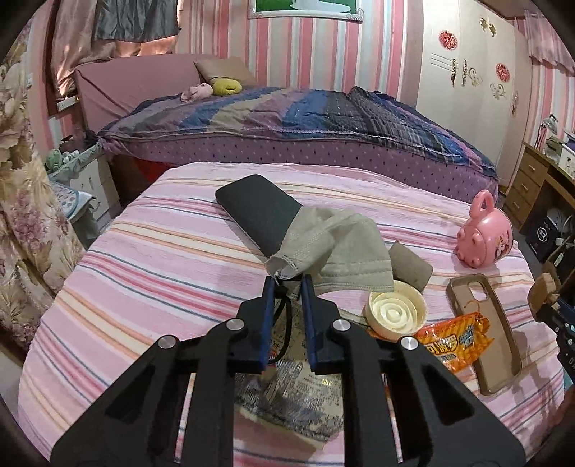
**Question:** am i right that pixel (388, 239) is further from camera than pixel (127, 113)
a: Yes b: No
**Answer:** b

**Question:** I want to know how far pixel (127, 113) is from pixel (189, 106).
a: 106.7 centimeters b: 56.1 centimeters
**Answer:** b

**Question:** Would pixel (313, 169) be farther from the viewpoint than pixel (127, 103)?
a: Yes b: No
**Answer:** b

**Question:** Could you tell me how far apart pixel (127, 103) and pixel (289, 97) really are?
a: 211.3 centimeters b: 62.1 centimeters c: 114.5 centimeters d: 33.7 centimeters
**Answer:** c

